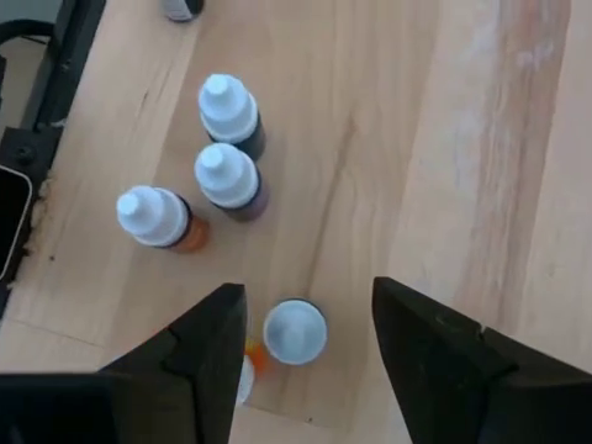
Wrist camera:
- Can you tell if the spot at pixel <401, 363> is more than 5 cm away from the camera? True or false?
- True
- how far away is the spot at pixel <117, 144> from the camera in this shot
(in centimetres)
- 15.6 cm
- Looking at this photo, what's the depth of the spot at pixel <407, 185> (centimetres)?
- 14.9 cm
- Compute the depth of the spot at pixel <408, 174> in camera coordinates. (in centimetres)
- 15.0 cm
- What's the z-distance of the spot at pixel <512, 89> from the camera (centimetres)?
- 15.3 cm
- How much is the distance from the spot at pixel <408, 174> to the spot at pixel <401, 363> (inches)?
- 3.1 in
